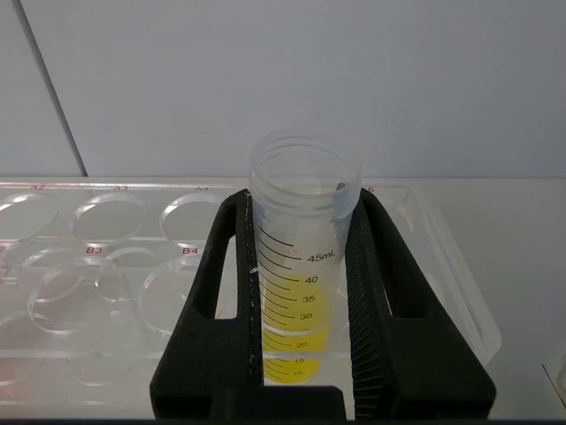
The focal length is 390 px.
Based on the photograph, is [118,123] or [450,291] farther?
[118,123]

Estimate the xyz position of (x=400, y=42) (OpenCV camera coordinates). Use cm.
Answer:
(6.9, -10.1, 23.2)

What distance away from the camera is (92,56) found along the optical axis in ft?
0.746

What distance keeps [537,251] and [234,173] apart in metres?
0.211

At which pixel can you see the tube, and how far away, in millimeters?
(300, 278), 136 millimeters

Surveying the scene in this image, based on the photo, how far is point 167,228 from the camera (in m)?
0.239

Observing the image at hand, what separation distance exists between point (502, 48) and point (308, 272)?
201 mm

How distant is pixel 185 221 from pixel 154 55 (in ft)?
0.338

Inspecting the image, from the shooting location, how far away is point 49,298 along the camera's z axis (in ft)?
0.636

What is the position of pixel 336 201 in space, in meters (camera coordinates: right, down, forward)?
(0.017, -0.003, 0.122)

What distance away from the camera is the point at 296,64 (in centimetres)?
23.8

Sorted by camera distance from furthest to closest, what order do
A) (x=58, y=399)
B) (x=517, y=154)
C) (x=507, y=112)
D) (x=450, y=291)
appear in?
1. (x=517, y=154)
2. (x=507, y=112)
3. (x=450, y=291)
4. (x=58, y=399)

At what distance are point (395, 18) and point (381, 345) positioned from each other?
199 millimetres

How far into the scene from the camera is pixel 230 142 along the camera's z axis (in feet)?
0.898

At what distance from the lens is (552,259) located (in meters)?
0.246

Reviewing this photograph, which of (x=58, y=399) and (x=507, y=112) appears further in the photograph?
(x=507, y=112)

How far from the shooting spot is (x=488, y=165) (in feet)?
0.980

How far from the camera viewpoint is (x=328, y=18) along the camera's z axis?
0.221 metres
